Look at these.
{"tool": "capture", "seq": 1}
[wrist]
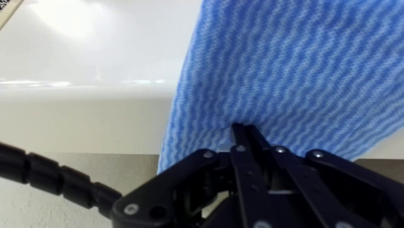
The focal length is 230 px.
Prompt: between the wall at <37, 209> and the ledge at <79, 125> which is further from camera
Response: the wall

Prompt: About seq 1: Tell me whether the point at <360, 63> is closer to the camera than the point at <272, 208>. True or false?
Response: false

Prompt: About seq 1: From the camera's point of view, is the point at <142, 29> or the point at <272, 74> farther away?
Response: the point at <142, 29>

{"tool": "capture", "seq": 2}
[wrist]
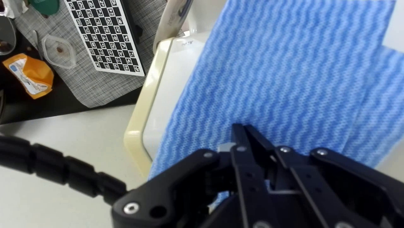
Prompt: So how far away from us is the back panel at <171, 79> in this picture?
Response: 23 cm

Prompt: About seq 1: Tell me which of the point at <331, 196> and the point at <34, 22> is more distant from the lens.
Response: the point at <34, 22>

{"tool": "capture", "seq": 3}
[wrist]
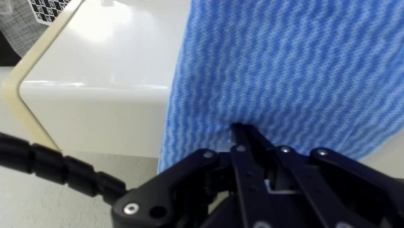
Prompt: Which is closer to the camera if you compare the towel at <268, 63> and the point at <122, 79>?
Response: the towel at <268, 63>

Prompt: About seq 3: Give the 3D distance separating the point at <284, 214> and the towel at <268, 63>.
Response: 9 cm

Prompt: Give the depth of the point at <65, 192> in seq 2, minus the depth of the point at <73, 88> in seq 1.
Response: 35 cm

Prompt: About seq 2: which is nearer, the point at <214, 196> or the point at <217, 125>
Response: the point at <214, 196>

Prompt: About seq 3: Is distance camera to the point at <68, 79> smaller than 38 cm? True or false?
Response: true

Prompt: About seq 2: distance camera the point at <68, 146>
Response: 69 cm

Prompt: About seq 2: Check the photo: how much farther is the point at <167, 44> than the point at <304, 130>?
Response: 13 cm

